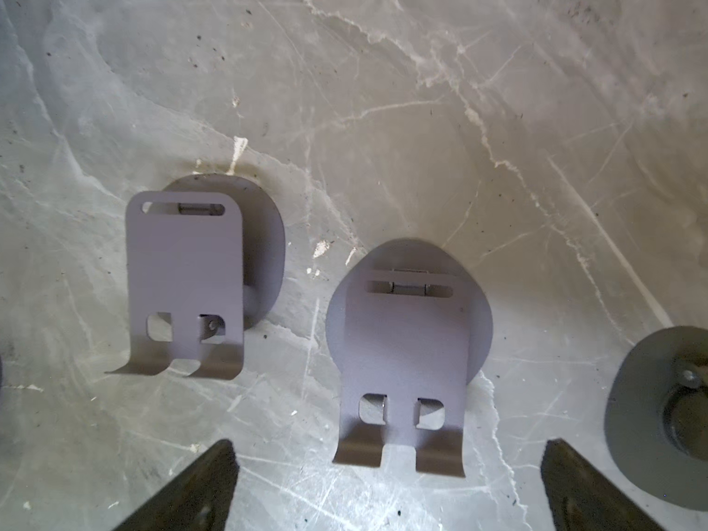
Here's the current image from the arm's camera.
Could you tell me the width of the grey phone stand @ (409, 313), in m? 0.082 metres.
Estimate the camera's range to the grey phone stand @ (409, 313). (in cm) 14.8 centimetres.
